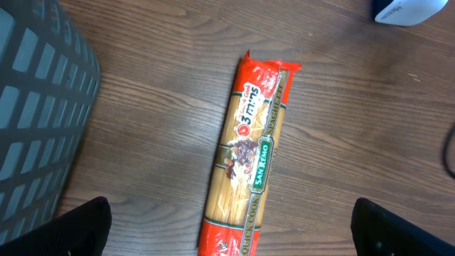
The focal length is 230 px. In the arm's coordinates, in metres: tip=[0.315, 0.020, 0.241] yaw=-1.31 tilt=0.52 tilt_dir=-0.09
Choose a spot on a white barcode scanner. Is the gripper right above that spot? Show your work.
White barcode scanner: pixel (400, 13)
Spot straight below the gripper: (195, 156)
Offset right in the picture ~ 0.322 m
Offset up in the picture ~ 0.231 m
Picture right, in the arm's axes = (cos(yaw), sin(yaw)) = (cos(-1.31), sin(-1.31)) = (0.258, -0.966)
Picture up, in the arm's axes = (-sin(yaw), cos(yaw)) = (0.966, 0.258)
Move = offset right * picture right + offset up * picture up = 0.322 * (0.258, -0.966) + 0.231 * (0.966, 0.258) = (0.306, -0.251) m
Target = tip + move = (0.315, 0.020) + (0.306, -0.251) = (0.621, -0.231) m
Length of the move = sqrt(0.306**2 + (-0.251)**2) = 0.396 m
Lined up (within 0.02 m)? 0.396 >= 0.02, so no
